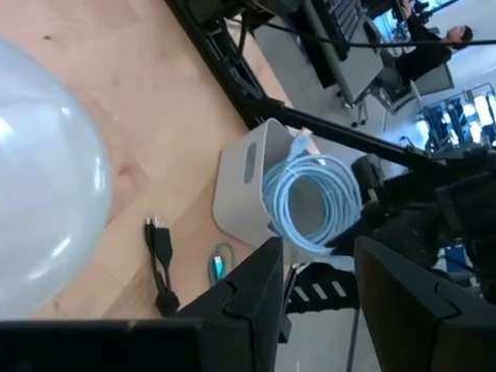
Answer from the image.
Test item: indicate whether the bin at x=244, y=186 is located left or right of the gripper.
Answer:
left
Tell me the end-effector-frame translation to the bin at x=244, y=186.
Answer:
left 5.9 cm, then down 7.1 cm, then forward 26.0 cm
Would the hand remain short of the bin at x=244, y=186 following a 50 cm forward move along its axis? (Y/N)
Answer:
N
